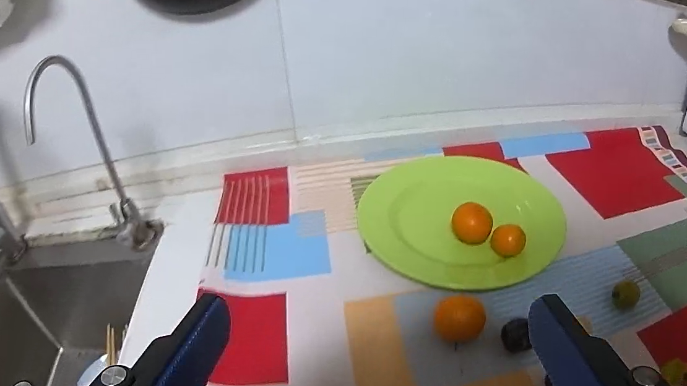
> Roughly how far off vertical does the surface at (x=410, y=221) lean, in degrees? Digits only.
85
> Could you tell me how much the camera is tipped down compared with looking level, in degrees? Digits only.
34
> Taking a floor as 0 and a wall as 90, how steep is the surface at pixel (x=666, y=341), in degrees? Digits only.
0
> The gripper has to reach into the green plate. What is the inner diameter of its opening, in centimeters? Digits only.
19.2
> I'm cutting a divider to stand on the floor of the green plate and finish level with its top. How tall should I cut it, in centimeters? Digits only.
1.5
